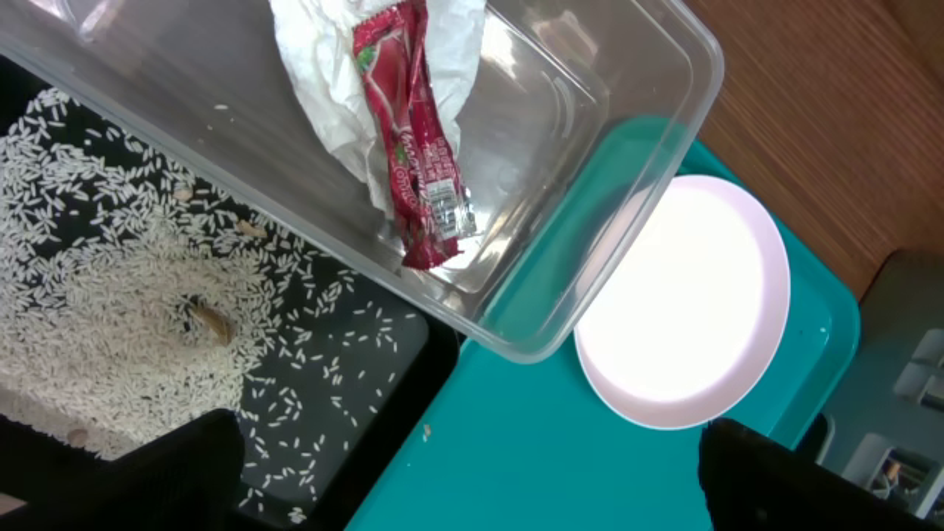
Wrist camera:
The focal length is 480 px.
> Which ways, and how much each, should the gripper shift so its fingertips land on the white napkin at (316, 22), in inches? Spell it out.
Left three inches / up three inches / forward eight inches
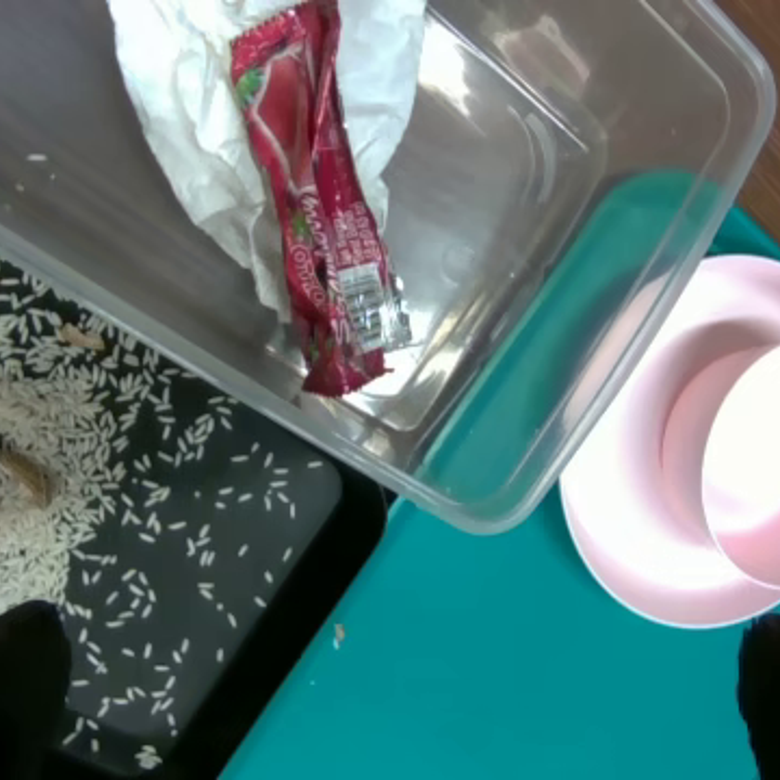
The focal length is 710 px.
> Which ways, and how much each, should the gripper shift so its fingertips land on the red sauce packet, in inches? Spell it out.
Left two inches / up two inches / forward eight inches
